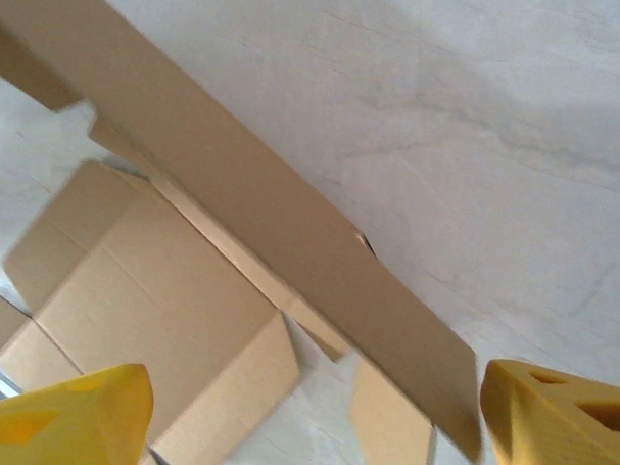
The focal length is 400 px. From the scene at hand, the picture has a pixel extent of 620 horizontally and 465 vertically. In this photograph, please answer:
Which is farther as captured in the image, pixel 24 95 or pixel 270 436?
pixel 24 95

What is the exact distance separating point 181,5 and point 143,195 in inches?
5.98

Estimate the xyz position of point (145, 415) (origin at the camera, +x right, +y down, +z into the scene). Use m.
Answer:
(-0.038, 0.042, 0.092)

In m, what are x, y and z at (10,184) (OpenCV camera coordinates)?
(-0.250, -0.040, 0.332)

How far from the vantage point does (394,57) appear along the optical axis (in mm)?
287

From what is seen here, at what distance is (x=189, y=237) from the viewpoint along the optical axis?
0.306m

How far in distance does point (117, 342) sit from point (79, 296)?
0.162ft

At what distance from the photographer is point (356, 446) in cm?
28.4

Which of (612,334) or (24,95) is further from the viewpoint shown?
(24,95)

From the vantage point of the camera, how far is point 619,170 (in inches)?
10.37

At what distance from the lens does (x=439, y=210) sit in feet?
0.919

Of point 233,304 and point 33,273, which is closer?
point 233,304

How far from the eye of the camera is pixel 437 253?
280 mm

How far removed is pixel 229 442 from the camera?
29.8 centimetres

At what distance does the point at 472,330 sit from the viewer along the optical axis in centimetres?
27.5

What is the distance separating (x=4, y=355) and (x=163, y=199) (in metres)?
0.190

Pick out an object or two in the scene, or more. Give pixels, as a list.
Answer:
- raised long panel (273, 212)

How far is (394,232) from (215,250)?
5.25 inches
